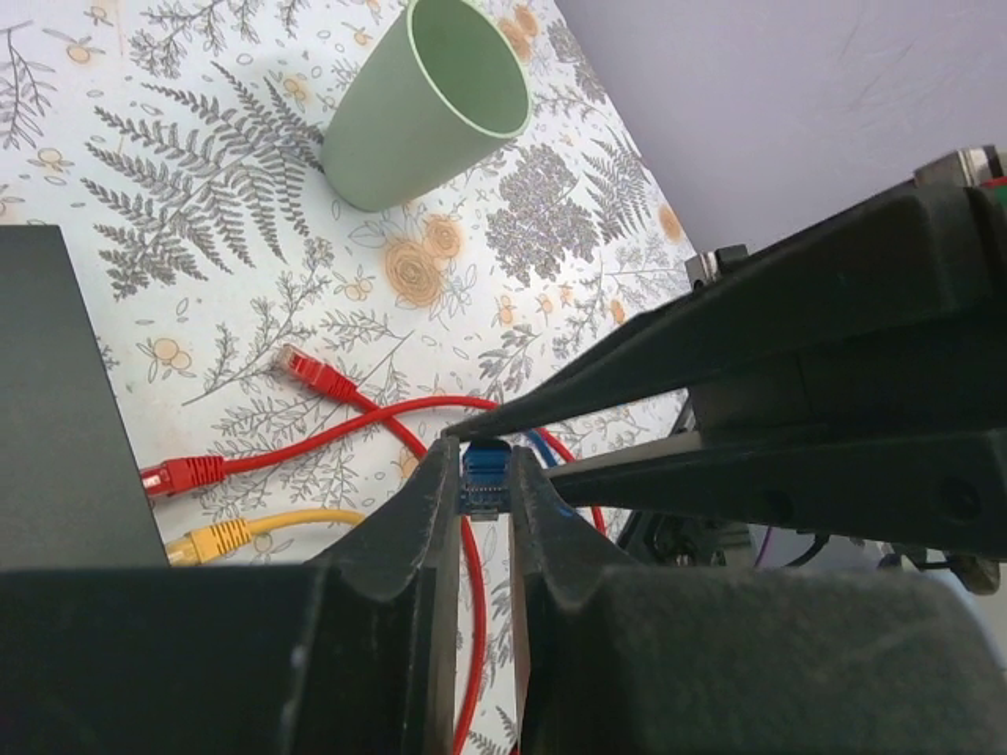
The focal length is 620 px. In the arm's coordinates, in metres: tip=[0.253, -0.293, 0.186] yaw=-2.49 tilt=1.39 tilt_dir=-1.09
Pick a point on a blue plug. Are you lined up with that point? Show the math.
Blue plug: pixel (485, 477)
Going straight down, the gripper lands at: (244, 538)
Gap right in the picture ≈ 0.007 m
Gap up in the picture ≈ -0.002 m
Picture right, in the arm's axes = (cos(yaw), sin(yaw)) = (cos(-2.49), sin(-2.49)) = (-0.795, -0.606)
Picture up, in the arm's axes = (-sin(yaw), cos(yaw)) = (0.606, -0.795)
Move = gap right · picture right + gap up · picture up = 0.007 · (-0.795, -0.606) + (-0.002) · (0.606, -0.795) = (-0.007, -0.003) m
Target = tip + move = (0.253, -0.293) + (-0.007, -0.003) = (0.246, -0.296) m
Distance to move = √((-0.007)² + (-0.003)²) = 0.008 m
Lined up (within 0.02 m)? 0.008 < 0.02, so yes
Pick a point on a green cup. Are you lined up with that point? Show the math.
Green cup: pixel (427, 103)
Going straight down, the gripper lands at: (244, 538)
Gap right in the picture ≈ 0.015 m
Gap up in the picture ≈ 0.181 m
Picture right, in the arm's axes = (cos(yaw), sin(yaw)) = (cos(-2.49), sin(-2.49)) = (-0.795, -0.606)
Picture up, in the arm's axes = (-sin(yaw), cos(yaw)) = (0.606, -0.795)
Move = gap right · picture right + gap up · picture up = 0.015 · (-0.795, -0.606) + 0.181 · (0.606, -0.795) = (0.098, -0.153) m
Target = tip + move = (0.253, -0.293) + (0.098, -0.153) = (0.351, -0.446) m
Distance to move = √(0.098² + (-0.153)²) = 0.182 m
Lined up (within 0.02 m)? 0.182 ≥ 0.02, so no
